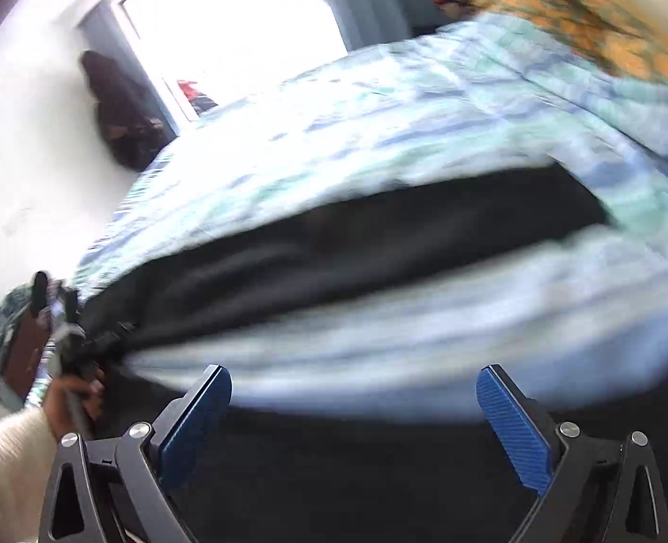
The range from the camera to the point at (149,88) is 189 centimeters.
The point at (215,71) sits 235 centimeters from the camera.
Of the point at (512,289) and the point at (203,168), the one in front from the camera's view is the point at (512,289).
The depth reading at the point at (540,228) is 23 centimeters.
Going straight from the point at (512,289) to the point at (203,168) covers 84 centimeters.
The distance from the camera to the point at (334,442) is 18 centimeters.
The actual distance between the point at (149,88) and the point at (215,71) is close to 76 centimeters.
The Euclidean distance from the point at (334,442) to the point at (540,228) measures 26 centimeters.
